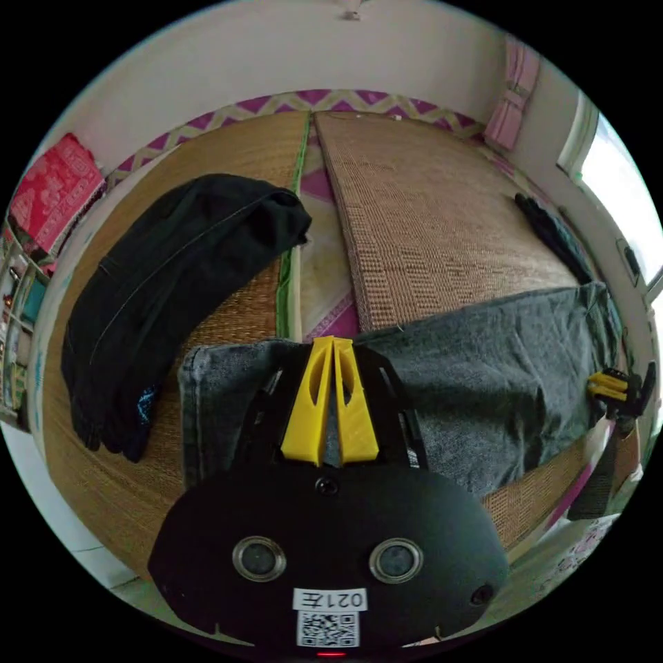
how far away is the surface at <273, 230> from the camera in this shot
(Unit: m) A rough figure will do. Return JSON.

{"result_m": 0.17}

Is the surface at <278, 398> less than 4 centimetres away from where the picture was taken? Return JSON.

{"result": false}

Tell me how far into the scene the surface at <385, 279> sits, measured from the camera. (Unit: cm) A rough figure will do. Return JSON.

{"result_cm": 22}

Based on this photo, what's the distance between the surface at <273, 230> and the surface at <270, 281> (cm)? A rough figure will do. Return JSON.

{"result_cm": 5}

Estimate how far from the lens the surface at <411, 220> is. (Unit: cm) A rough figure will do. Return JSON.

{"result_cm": 27}

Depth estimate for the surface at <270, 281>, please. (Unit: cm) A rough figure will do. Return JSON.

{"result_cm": 20}

